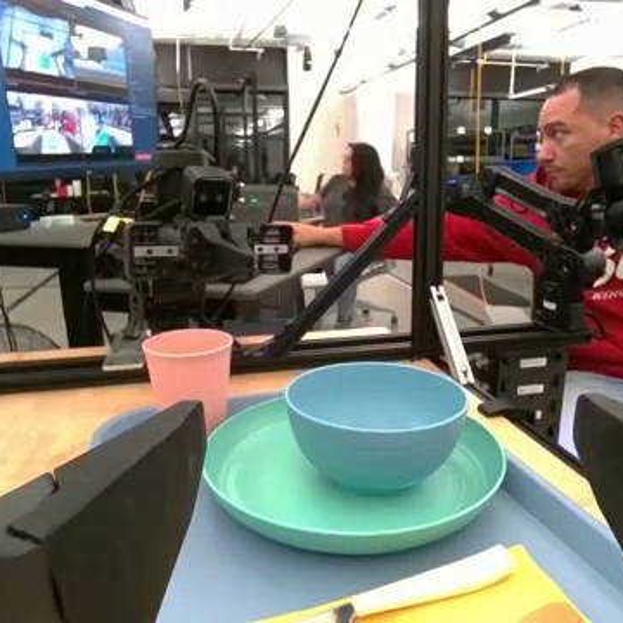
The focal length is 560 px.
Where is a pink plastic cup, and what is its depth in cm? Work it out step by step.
Pixel: (187, 371)
Endpoints: (149, 379), (229, 379)
Size in pixels = 229 − 149 = 80 px
True size ≈ 7.2 cm
Depth = focal length × true size / size in pixels = 560 × 7.2 / 80 = 50.4 cm
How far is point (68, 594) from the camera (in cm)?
6.4
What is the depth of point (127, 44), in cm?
150.5
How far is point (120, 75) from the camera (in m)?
1.495
